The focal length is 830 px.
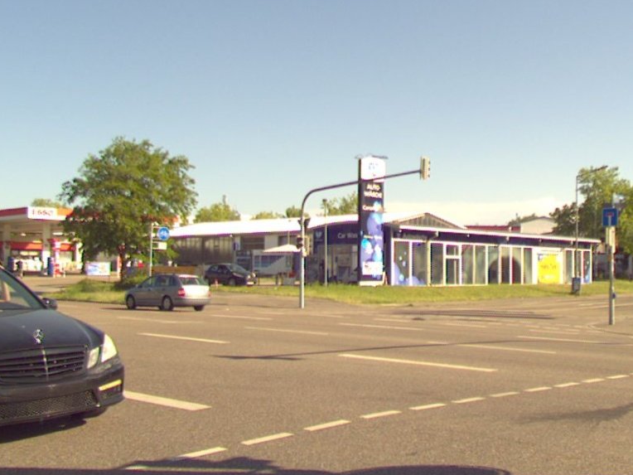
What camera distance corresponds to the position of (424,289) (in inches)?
2007

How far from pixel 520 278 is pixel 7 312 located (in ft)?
190

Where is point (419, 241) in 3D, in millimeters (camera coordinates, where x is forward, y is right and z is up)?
(54202, 6830, -276)

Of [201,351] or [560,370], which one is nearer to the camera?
[560,370]

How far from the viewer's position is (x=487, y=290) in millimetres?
54707

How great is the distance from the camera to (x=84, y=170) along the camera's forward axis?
47.7m

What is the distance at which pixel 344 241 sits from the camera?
55.0m

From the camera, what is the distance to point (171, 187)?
50.5m

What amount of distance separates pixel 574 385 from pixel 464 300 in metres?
39.5

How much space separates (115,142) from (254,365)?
35714 mm

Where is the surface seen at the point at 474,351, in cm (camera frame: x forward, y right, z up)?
(1561, 302, -213)

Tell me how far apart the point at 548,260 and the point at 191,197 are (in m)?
31.2

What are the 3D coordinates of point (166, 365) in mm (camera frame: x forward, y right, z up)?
(12146, -2168, -1811)

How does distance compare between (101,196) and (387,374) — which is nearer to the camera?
(387,374)

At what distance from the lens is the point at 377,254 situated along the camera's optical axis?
49737 mm

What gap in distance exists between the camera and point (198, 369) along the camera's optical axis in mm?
11848

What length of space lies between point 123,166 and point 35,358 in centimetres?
4154

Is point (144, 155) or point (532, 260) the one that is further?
point (532, 260)

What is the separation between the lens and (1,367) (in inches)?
313

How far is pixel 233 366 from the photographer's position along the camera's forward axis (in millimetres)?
12018

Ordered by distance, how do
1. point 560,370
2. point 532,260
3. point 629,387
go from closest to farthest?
point 629,387 → point 560,370 → point 532,260

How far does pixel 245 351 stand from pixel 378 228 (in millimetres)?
35364

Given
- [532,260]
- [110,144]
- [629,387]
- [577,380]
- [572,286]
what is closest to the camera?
[629,387]
